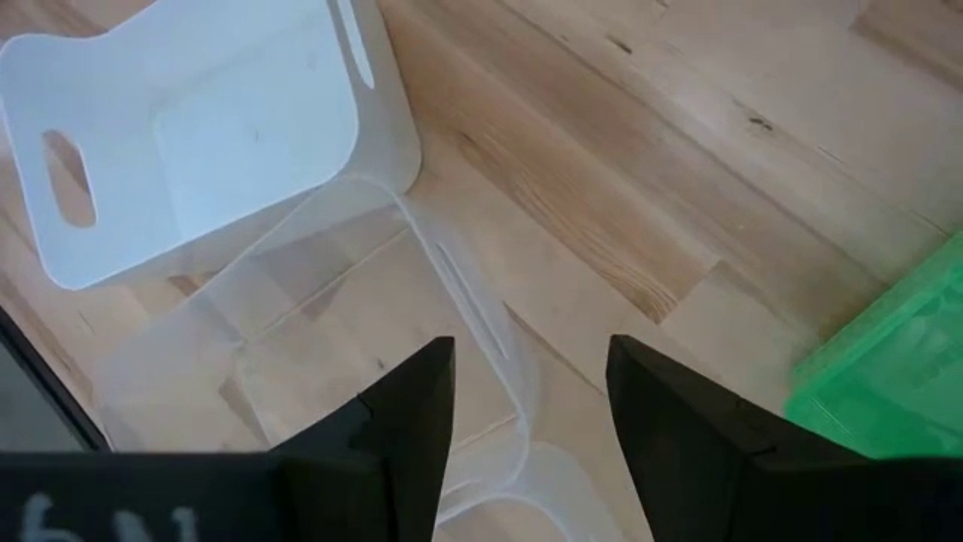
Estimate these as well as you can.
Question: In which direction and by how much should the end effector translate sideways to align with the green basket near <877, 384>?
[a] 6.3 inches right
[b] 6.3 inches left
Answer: [a] 6.3 inches right

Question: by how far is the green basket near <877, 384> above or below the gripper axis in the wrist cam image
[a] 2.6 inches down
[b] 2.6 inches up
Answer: [a] 2.6 inches down

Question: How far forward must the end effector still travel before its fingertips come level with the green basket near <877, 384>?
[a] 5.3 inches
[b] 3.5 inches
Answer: [b] 3.5 inches

